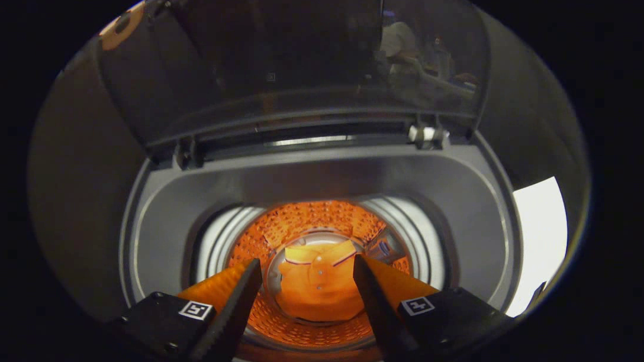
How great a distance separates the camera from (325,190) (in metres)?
0.184

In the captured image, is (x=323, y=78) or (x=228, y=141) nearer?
(x=323, y=78)

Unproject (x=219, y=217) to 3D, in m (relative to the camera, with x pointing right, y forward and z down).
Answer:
(-0.122, 0.205, 0.051)

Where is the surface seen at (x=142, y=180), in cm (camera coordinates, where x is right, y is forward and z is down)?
(-17.6, 13.0, -0.3)

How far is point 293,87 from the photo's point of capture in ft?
0.429

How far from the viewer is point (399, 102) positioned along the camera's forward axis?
138 millimetres

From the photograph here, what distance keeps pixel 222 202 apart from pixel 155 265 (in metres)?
0.106

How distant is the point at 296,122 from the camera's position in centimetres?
14.9

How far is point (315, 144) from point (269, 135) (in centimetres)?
4.0

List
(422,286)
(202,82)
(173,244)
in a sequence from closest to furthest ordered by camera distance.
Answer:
(422,286), (202,82), (173,244)

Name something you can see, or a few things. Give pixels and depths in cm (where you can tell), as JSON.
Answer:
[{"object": "transparent lid", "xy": [289, 54]}, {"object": "orange shirt", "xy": [318, 285]}, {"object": "perforated drum wall", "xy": [307, 217]}, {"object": "washing machine", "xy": [171, 226], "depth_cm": 14.0}]

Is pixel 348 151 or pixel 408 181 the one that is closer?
pixel 348 151

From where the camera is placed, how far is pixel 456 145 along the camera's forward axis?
5.84 inches

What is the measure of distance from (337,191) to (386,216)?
0.076 m

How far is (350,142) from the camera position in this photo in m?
0.153

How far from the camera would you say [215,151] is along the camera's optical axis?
0.514ft

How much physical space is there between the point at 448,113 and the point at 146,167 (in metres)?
0.297

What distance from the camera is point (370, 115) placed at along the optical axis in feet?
0.484
